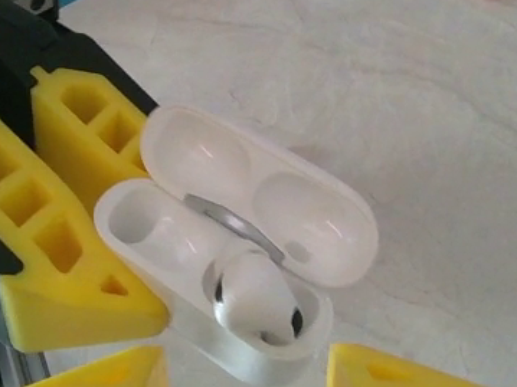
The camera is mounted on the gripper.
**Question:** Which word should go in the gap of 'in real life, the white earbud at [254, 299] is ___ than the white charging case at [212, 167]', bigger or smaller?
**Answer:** smaller

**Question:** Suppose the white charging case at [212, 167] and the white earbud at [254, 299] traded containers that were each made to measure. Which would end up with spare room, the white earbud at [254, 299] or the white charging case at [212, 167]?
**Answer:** the white earbud

